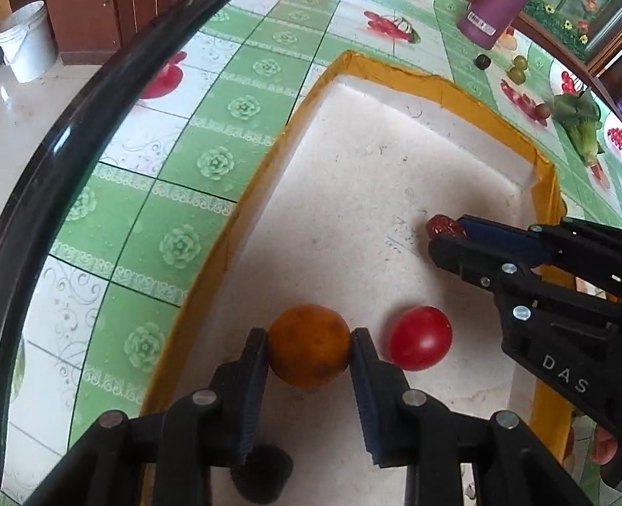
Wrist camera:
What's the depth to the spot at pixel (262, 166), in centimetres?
12.6
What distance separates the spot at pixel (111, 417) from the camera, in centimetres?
6.3
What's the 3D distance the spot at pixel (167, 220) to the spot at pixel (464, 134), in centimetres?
21.0
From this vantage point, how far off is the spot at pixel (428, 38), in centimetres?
29.3
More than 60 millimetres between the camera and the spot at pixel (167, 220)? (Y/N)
Y.
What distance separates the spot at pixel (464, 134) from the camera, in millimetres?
207
